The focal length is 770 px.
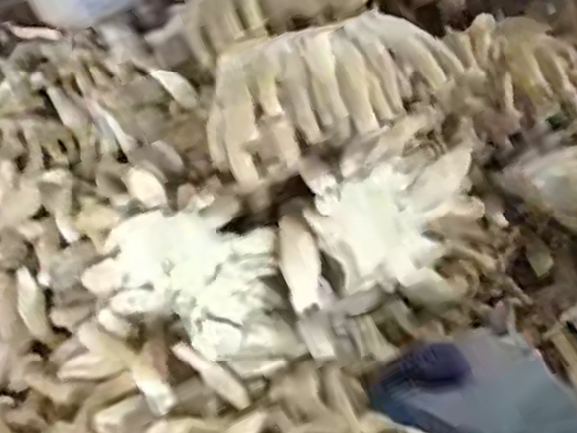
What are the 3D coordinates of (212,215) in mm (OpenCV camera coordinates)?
(-54, -1, 551)

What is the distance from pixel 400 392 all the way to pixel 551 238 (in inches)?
10.00

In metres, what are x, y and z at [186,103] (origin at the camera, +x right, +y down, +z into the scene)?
(-0.084, -0.093, 0.639)

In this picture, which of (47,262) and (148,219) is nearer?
(148,219)

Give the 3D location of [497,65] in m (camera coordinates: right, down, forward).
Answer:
(0.160, -0.116, 0.579)

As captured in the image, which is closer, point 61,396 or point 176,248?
point 176,248

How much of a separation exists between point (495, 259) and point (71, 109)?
0.407m

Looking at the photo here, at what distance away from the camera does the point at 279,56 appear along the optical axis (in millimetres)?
518

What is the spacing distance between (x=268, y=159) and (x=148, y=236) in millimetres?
108

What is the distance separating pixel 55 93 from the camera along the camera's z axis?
0.730 m

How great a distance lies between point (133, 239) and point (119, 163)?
0.169m

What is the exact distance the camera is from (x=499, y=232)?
1.931 feet

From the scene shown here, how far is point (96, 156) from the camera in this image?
2.277 feet

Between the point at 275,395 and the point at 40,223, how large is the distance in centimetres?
26.5

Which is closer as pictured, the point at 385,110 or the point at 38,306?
the point at 385,110

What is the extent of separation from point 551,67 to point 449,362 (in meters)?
0.271

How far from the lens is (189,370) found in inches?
22.19

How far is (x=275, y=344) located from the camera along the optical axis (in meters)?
0.537

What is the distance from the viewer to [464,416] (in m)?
0.410

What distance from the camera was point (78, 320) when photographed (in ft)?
2.068

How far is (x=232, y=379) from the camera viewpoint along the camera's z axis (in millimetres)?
562
